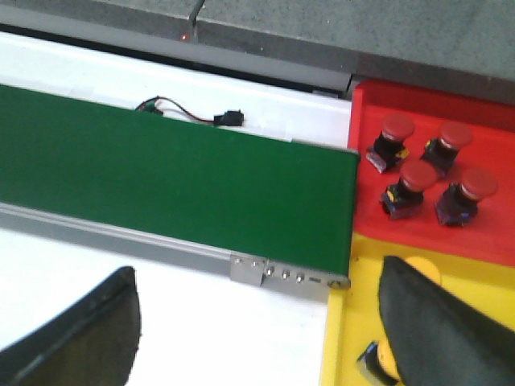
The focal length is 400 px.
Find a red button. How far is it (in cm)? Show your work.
Position in the image: (419, 174)
Edge pixels: (410, 160), (426, 188)
Apparent size = √((426 - 410)² + (188 - 160)²) = 32 px
True size ≈ 3.4 cm
Depth = focal length × true size / apparent size = 400 × 3.4 / 32 = 42.5 cm
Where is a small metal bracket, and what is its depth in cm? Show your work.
Position in the image: (247, 267)
Edge pixels: (230, 264), (263, 273)
Apparent size = √((263 - 230)² + (273 - 264)²) = 34 px
True size ≈ 3.3 cm
Depth = focal length × true size / apparent size = 400 × 3.3 / 34 = 38.8 cm
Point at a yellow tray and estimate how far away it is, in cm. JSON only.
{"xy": [484, 285], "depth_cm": 43.4}
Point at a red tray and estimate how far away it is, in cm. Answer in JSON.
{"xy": [487, 240], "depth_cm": 46.3}
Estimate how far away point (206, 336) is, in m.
0.39
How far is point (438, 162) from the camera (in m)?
0.48
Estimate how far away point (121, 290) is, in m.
0.10
